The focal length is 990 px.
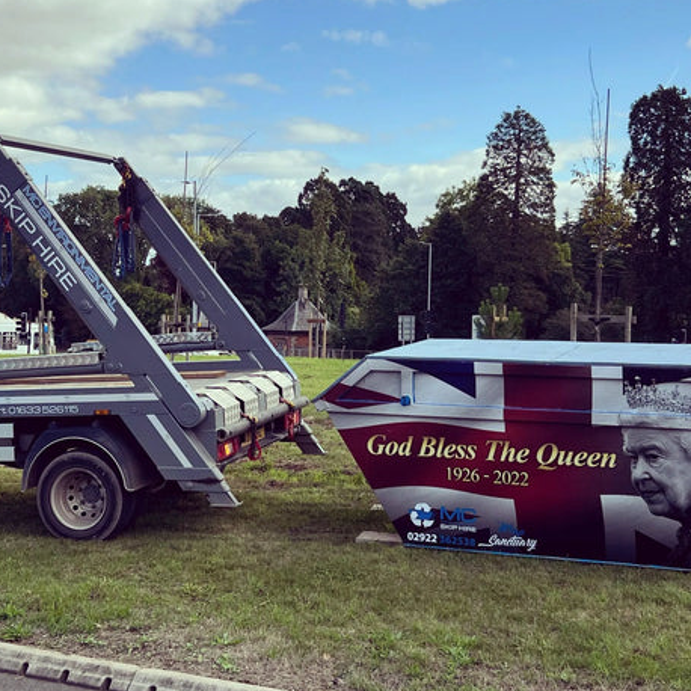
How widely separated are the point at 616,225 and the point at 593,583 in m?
24.8

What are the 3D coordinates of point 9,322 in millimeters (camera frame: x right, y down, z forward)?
(-18537, -1290, 54238)

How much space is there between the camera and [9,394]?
24.4 feet

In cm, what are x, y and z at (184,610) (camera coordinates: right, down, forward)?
(-93, 153, 580)

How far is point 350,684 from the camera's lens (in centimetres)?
476

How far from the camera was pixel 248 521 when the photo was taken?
26.9 ft

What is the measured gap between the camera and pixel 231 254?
3020 inches

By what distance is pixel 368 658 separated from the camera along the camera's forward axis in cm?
506

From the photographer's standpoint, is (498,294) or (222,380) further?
(498,294)

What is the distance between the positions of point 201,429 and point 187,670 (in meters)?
2.40

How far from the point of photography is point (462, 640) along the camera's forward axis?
5305mm

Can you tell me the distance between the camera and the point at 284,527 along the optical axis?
8.01m

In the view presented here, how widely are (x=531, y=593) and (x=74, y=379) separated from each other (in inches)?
181

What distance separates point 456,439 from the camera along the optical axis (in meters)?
6.90

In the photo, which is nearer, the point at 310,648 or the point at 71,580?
the point at 310,648

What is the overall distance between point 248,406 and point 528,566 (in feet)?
8.07

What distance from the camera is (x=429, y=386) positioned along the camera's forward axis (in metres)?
6.92

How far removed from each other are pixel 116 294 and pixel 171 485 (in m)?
2.47

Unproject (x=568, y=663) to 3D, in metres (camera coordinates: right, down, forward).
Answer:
(1.11, 1.58, 5.06)

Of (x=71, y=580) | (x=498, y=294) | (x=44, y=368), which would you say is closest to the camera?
(x=71, y=580)

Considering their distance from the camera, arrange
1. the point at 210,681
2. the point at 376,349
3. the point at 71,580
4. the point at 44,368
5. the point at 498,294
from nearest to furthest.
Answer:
the point at 210,681, the point at 71,580, the point at 44,368, the point at 498,294, the point at 376,349

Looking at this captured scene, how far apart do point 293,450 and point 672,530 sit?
6.04 meters

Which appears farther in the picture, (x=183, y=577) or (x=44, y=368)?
(x=44, y=368)
